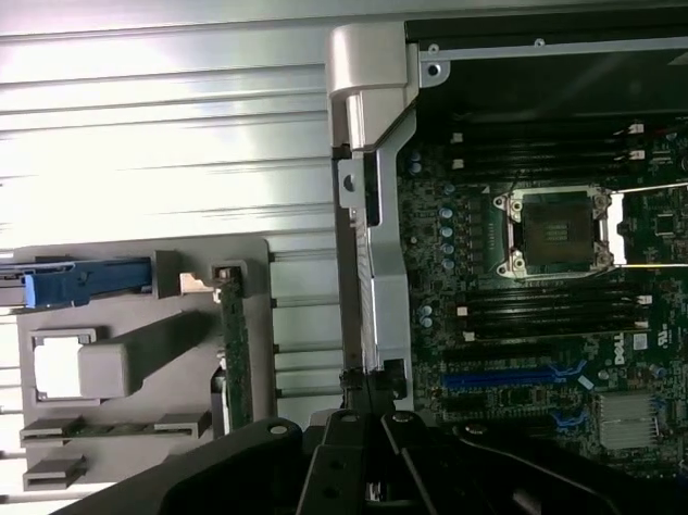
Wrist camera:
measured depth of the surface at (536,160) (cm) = 35
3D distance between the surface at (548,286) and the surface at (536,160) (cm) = 10
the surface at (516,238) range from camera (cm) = 35
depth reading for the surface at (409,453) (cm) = 9
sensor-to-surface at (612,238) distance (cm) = 34
